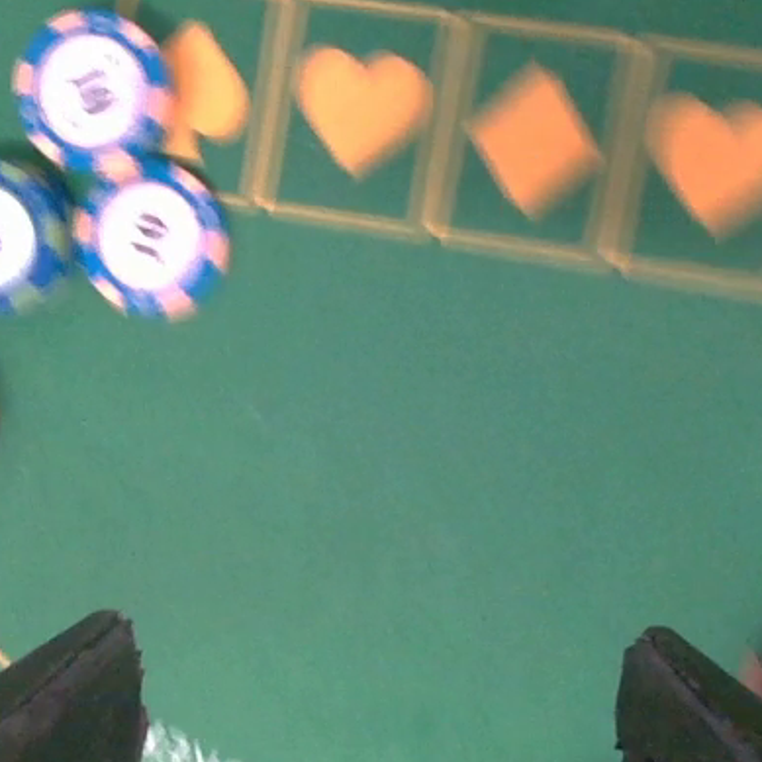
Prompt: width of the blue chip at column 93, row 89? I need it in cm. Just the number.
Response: 4.1

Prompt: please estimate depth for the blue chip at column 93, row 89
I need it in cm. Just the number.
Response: 19.3

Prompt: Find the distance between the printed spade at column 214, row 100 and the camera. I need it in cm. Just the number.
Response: 20.0

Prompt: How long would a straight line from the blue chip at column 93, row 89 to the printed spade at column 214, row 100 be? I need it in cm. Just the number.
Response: 3.0

